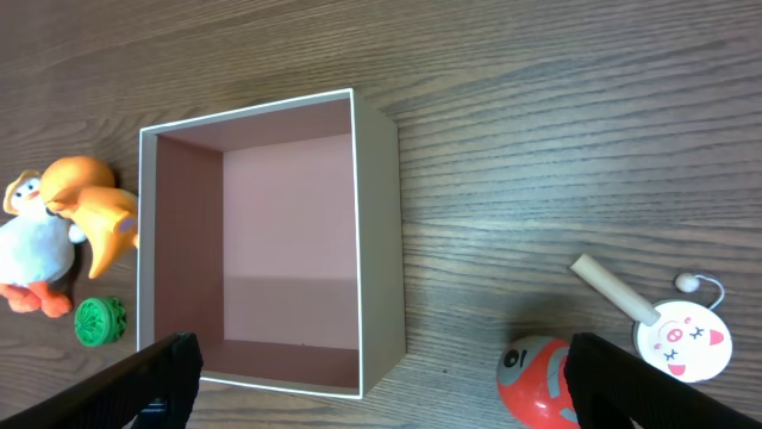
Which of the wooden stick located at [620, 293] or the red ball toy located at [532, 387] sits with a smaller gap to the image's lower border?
The red ball toy

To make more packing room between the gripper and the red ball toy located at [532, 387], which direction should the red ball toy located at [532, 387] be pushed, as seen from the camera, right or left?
Right

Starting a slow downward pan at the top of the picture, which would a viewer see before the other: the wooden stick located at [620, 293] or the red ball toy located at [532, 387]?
The wooden stick

